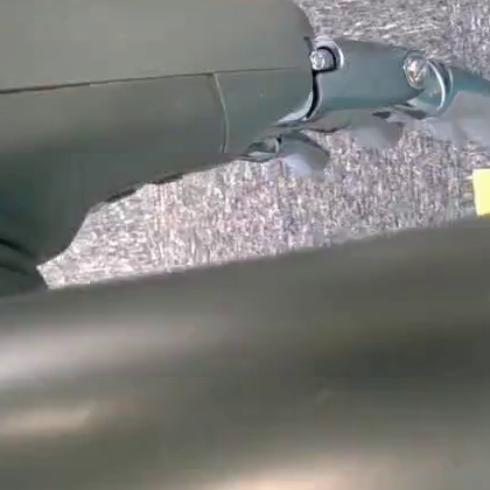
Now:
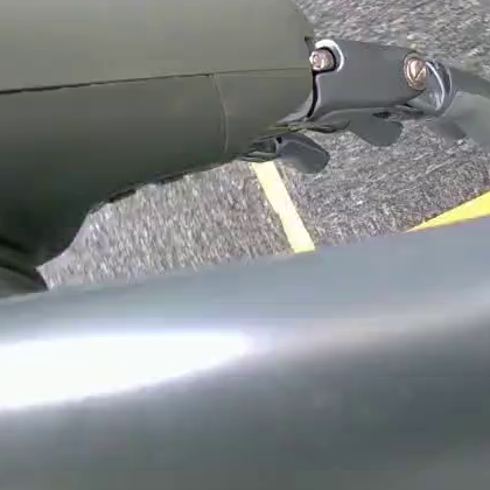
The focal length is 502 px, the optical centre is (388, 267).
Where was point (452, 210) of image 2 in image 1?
hidden
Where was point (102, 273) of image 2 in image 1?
hidden
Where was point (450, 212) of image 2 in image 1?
hidden
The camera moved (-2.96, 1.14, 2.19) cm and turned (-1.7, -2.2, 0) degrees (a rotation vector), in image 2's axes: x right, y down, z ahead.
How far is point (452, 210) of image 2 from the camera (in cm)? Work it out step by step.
Match in image 1: hidden, so can't triangulate
Depth ≈ 45.2 cm
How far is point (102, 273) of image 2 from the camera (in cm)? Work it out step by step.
Match in image 1: hidden, so can't triangulate
Depth ≈ 54.3 cm
